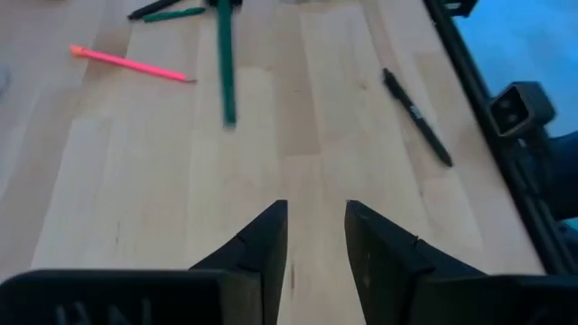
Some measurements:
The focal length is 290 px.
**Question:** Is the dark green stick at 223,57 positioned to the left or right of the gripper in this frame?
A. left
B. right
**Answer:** A. left

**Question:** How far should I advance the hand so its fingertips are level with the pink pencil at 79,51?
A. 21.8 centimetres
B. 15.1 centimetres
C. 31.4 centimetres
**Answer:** C. 31.4 centimetres

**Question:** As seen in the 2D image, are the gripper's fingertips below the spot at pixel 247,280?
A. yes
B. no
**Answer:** B. no

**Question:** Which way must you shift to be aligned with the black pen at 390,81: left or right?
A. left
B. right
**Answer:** B. right

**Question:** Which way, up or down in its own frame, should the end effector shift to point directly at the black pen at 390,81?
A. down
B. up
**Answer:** B. up

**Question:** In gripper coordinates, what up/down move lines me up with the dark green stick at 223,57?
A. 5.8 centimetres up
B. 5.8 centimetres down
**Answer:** A. 5.8 centimetres up

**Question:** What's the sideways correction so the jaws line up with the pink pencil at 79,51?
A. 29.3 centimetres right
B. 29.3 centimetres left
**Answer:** B. 29.3 centimetres left

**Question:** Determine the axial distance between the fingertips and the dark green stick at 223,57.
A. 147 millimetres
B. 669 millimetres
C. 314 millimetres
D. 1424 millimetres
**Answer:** C. 314 millimetres

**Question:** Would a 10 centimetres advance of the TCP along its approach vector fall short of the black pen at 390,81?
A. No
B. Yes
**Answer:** B. Yes

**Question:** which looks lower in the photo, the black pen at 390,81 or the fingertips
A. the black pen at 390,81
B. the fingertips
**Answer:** B. the fingertips

